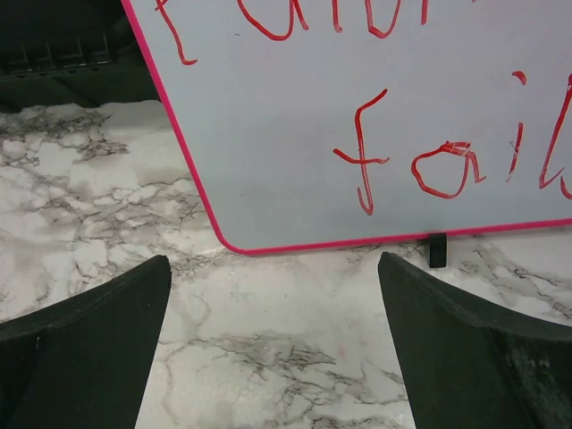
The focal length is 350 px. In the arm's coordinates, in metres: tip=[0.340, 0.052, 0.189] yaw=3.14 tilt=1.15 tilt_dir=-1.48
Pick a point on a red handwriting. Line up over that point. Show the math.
Red handwriting: pixel (459, 147)
Going straight down, the gripper lands at: (323, 288)
Offset right in the image ≈ 0.108 m
Offset up in the image ≈ 0.088 m
Image right, in the arm's axes = (cos(yaw), sin(yaw)) = (cos(3.14), sin(3.14)) = (-1.000, 0.002)
Image up, in the arm's axes = (-sin(yaw), cos(yaw)) = (-0.002, -1.000)
Move = offset right × image right + offset up × image up = 0.108 × (-1.000, 0.002) + 0.088 × (-0.002, -1.000) = (-0.108, -0.088) m
Target = tip + move = (0.340, 0.052) + (-0.108, -0.088) = (0.232, -0.036) m
Length of the move = √((-0.108)² + (-0.088)²) = 0.139 m
Lined up to begin with (within 0.02 m)? 0.139 ≥ 0.02, so no
